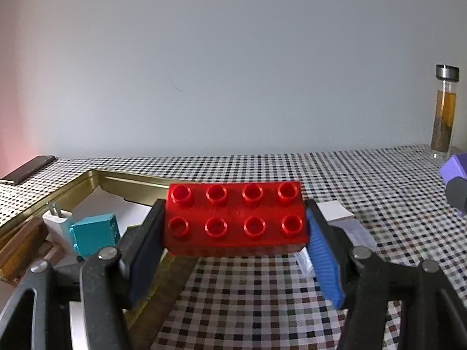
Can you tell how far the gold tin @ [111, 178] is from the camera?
31.8 centimetres
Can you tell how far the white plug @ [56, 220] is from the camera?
19.5 centimetres
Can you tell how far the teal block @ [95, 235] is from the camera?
18.7 centimetres
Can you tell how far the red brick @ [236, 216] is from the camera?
10.1 centimetres
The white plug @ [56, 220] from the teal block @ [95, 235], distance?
5.5 centimetres
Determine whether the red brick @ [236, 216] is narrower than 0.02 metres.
no
